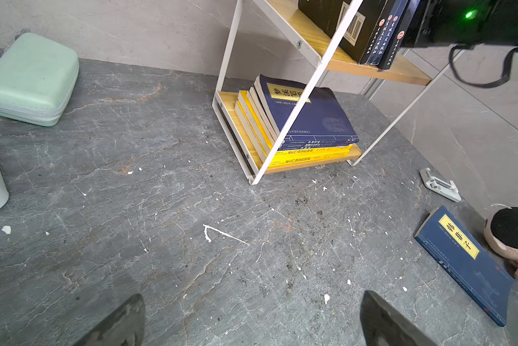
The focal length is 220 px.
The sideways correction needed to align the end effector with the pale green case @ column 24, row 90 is 11.3 in left.
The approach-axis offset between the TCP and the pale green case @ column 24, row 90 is 9.3 in.
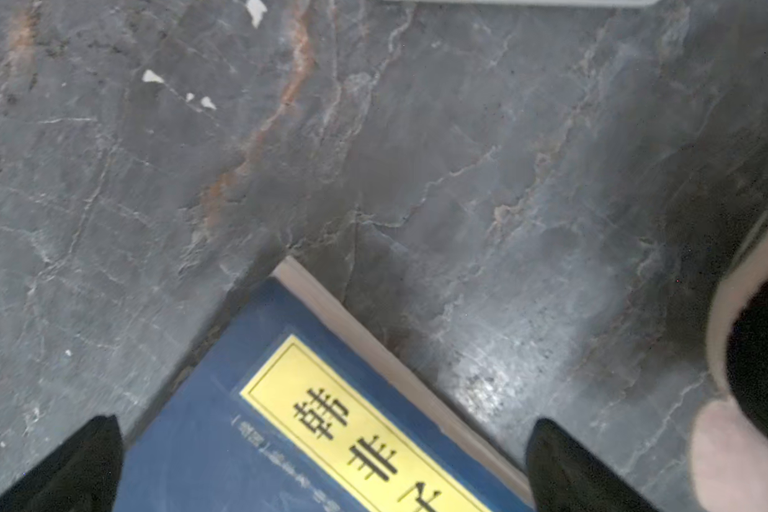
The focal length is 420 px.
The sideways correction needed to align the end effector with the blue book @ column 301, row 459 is 0.2 in left.
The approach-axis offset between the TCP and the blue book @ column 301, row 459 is 1.0 in.
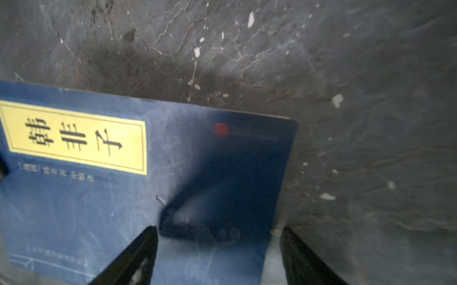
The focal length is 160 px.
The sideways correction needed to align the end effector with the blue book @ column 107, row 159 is 2.5 in left.
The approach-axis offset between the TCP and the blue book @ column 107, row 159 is 0.7 in.
